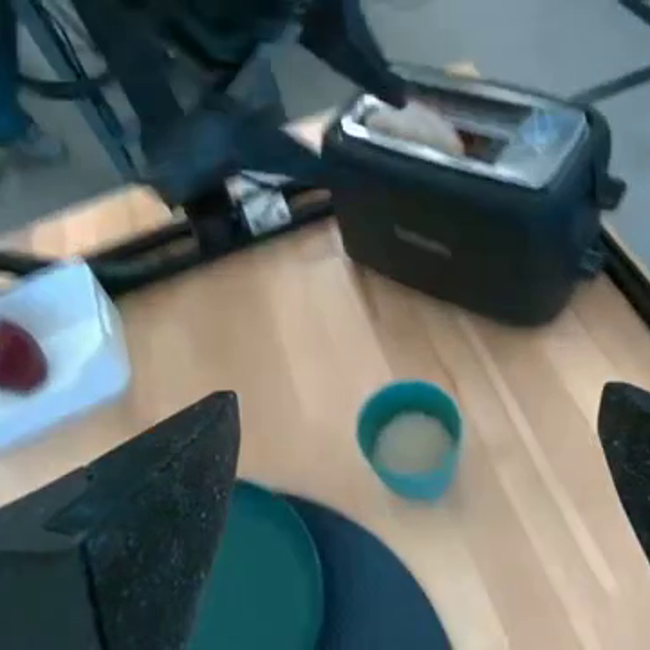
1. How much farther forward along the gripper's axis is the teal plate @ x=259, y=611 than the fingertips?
26.4cm
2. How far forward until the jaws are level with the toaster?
38.6cm
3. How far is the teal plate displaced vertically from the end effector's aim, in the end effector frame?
Down: 32.6cm
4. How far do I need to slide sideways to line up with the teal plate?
Left: 8.8cm
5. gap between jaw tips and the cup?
36.0cm
